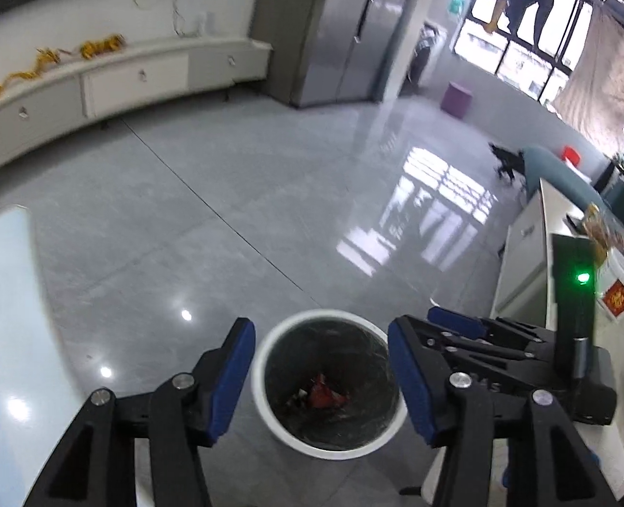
Input: From the camera, how far is the spot at pixel (357, 249)? A rough figure will do.
Output: 999 mm
Input: how far is the spot at pixel (313, 371) from the spot at pixel (356, 305) in real life
A rough figure will do.
Output: 312 mm
Input: What's the distance from my viewpoint to the spot at pixel (356, 305)? A rough figure will do.
Output: 842 mm
